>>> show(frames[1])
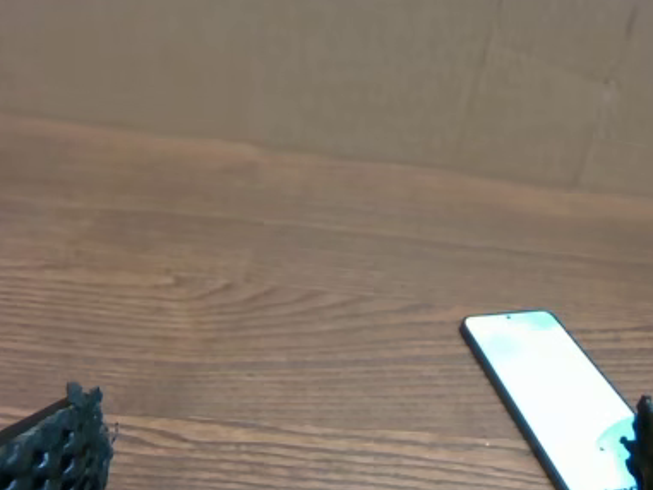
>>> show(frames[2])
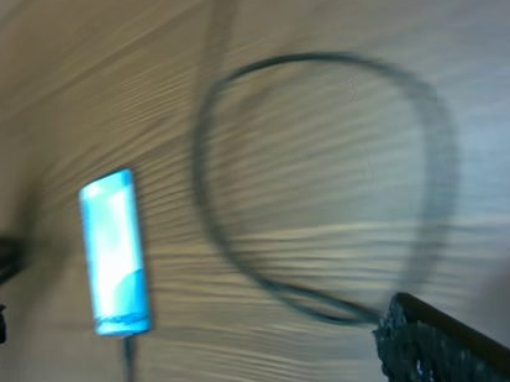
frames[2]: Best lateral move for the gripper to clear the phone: right.
